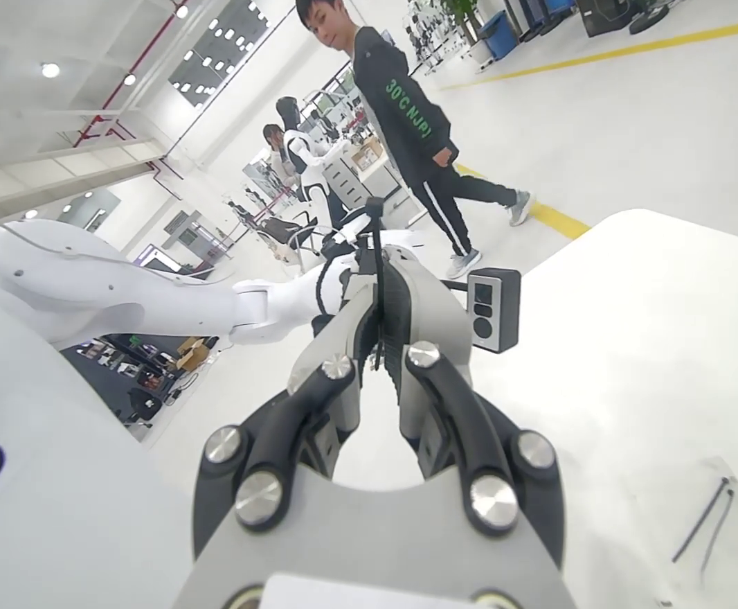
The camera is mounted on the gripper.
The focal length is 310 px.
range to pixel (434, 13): 15 feet
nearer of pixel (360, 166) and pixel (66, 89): pixel (360, 166)
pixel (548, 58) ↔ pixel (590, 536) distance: 15 feet
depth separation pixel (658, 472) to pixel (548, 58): 9 feet
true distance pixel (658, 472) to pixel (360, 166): 10 feet
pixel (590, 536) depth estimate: 1 foot
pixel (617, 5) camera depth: 8 feet
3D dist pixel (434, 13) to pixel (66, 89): 19 feet
